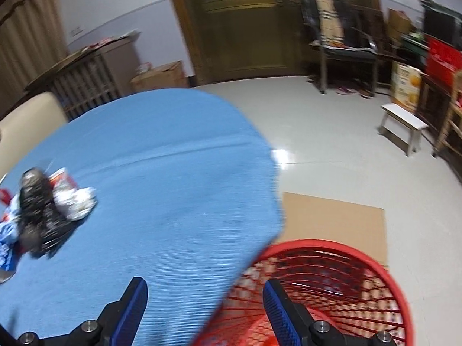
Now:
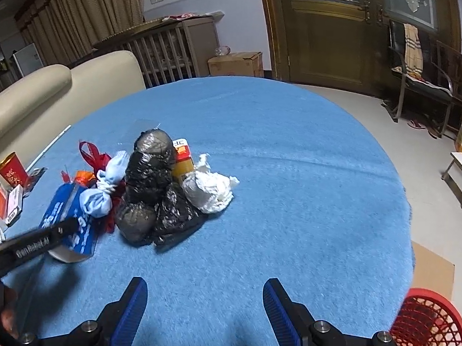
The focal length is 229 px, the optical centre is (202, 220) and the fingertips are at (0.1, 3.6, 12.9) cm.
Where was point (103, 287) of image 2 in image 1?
[18, 291]
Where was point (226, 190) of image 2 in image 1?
[87, 198]
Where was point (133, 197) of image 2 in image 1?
[25, 221]
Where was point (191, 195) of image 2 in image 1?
[59, 209]
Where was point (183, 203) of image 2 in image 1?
[56, 217]
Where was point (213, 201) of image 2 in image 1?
[75, 210]
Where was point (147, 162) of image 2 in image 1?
[28, 193]
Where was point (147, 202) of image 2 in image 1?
[33, 222]
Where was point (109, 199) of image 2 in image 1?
[16, 226]
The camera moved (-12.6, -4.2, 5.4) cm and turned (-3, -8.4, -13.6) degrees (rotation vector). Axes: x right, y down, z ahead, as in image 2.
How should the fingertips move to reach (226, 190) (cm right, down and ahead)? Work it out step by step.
Same point in image 1: (87, 198)
Lens distortion: too large to triangulate
Estimated depth ~ 23.5 cm
Right of the camera = (x - centre x) * depth / focal length = (226 - 202) * 23.5 / 229 = 2.5 cm
Down from the camera = (y - centre y) * depth / focal length = (190 - 220) * 23.5 / 229 = -3.1 cm
From the fingertips = (right, down, depth) - fingertips = (2.5, -3.1, 23.5) - (0.1, 3.6, 12.9) = (2.4, -6.7, 10.6) cm
Between the fingers? no
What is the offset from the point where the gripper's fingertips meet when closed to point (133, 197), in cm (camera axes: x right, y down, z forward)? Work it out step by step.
Same point in image 1: (25, 221)
Lens distortion: too large to triangulate
Estimated depth ~ 21.8 cm
Right of the camera ~ -6.9 cm
Down from the camera ~ -2.3 cm
From the fingertips = (right, down, depth) - fingertips = (-6.9, -2.3, 21.8) - (0.1, 3.6, 12.9) = (-7.0, -5.9, 8.9) cm
Between the fingers? no
